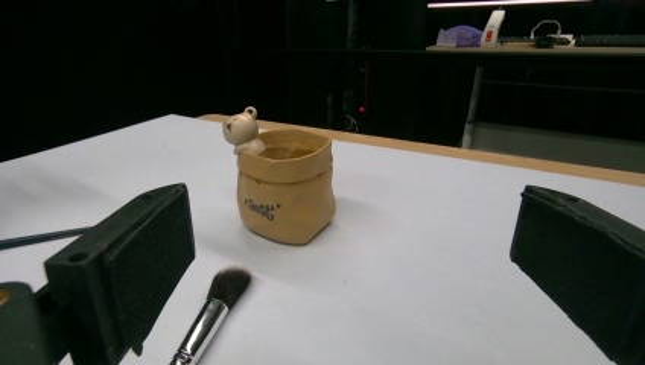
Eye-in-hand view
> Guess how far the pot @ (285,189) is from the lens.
The pot @ (285,189) sits about 24.5 cm away.
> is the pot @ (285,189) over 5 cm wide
Yes
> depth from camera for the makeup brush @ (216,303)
It's roughly 20.3 cm from the lens.
